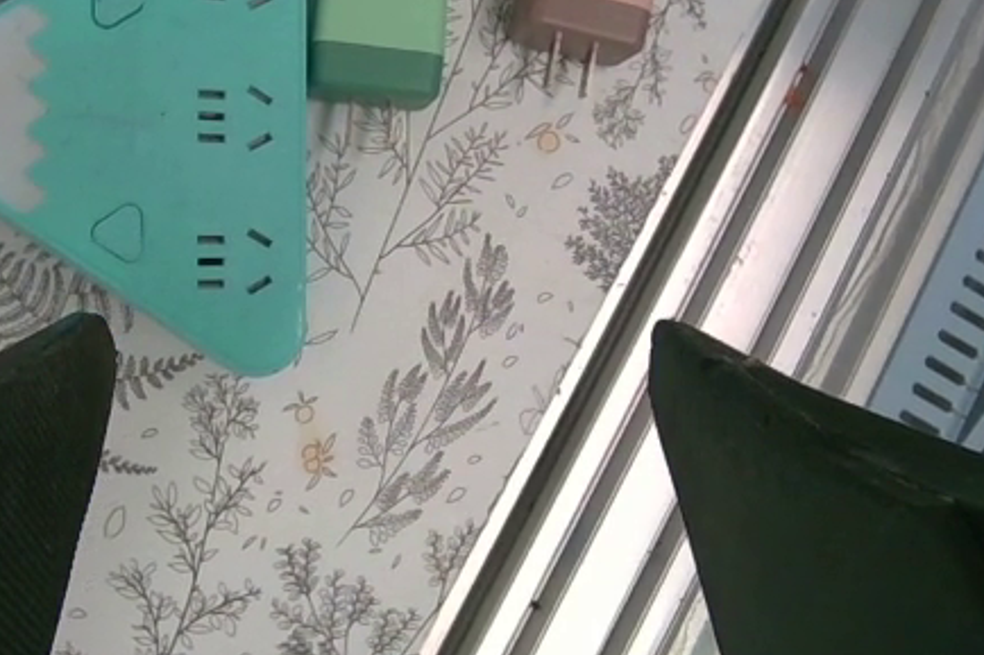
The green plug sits 272 mm from the camera.
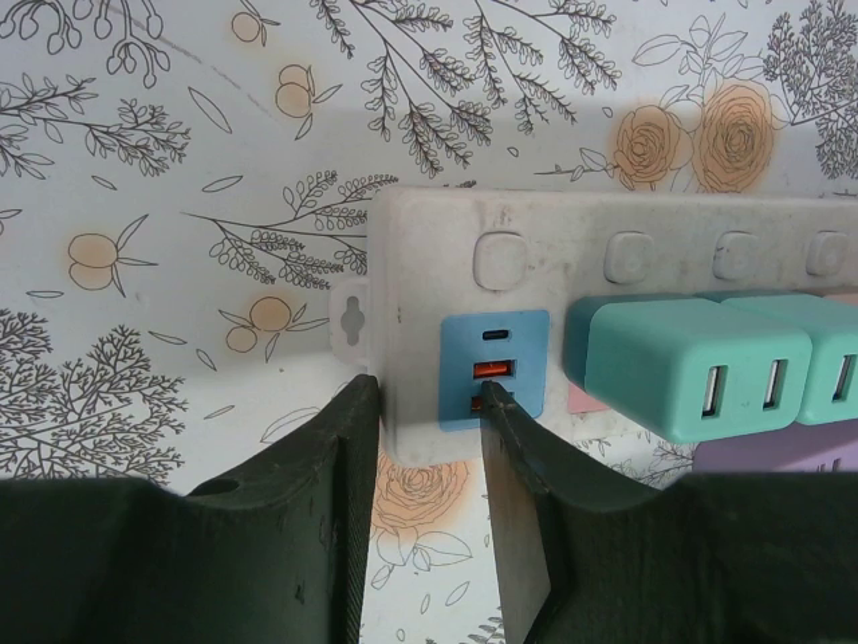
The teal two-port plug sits 114 mm from the camera.
